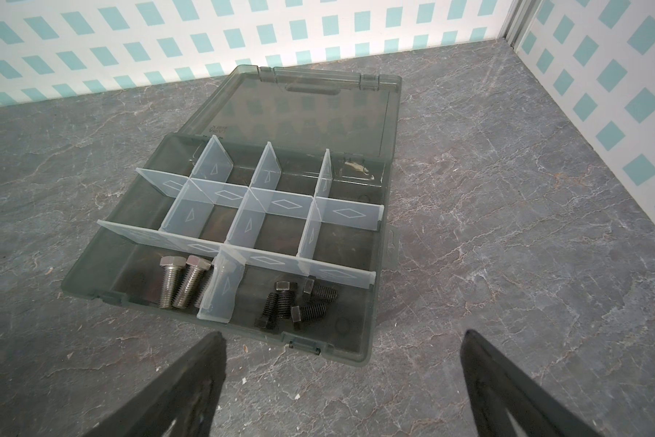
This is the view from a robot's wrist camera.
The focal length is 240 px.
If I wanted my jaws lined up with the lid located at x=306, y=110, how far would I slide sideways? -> 2.2 in left
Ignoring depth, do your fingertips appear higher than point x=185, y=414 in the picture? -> yes
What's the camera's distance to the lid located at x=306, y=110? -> 15.8 in
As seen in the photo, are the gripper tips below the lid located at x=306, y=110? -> yes
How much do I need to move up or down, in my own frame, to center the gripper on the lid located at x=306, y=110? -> 1.7 in up
